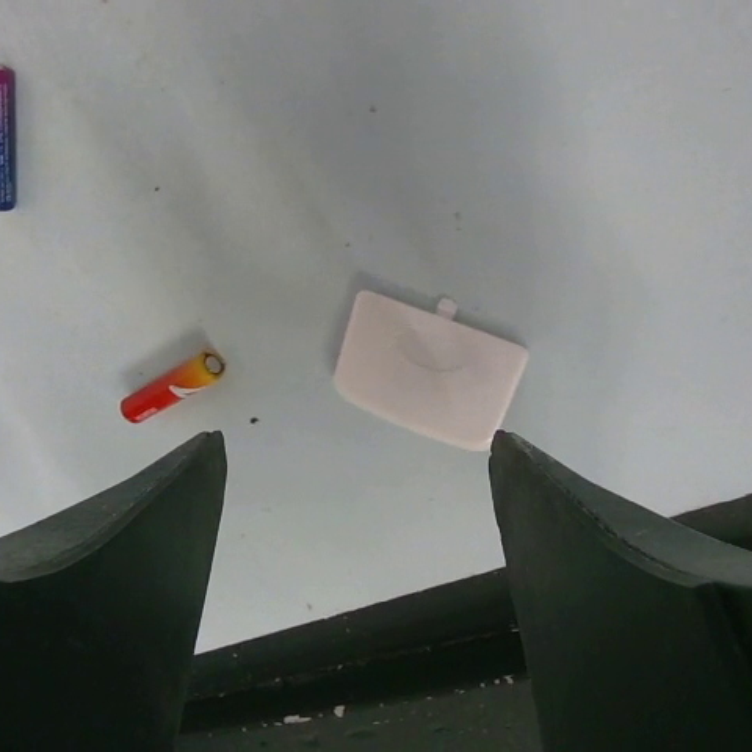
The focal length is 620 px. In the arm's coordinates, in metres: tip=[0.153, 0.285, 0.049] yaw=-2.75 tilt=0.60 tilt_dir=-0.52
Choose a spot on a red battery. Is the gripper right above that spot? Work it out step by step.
Red battery: at (173, 387)
Spot straight below the gripper: (405, 390)
Error right in the image ~ -0.075 m
Error up in the image ~ -0.007 m
Image right, in the arm's axes = (cos(yaw), sin(yaw)) = (cos(-2.75), sin(-2.75)) = (-0.924, -0.382)
Image up, in the arm's axes = (-sin(yaw), cos(yaw)) = (0.382, -0.924)
Move = error right * image right + error up * image up = -0.075 * (-0.924, -0.382) + (-0.007) * (0.382, -0.924) = (0.067, 0.035) m
Target = tip + move = (0.153, 0.285) + (0.067, 0.035) = (0.220, 0.320) m
Length of the move = sqrt(0.067**2 + 0.035**2) = 0.076 m
Lined up (within 0.02 m)? 0.076 >= 0.02, so no
